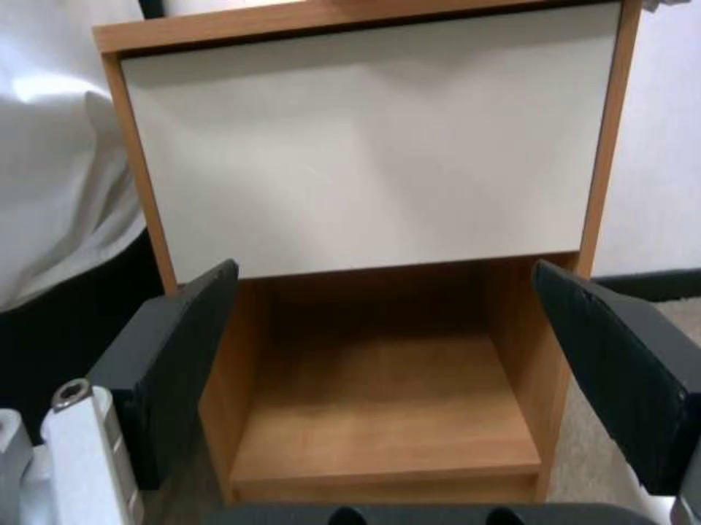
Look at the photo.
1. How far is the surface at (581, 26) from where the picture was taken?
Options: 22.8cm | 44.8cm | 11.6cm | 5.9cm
22.8cm
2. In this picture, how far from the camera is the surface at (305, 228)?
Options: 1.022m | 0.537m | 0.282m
0.282m
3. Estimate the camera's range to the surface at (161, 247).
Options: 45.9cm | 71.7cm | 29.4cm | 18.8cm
29.4cm
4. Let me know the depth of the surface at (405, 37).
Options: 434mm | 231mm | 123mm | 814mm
231mm
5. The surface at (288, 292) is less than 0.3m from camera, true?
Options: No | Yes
No
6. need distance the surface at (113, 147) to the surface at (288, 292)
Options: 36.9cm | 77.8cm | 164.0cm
36.9cm
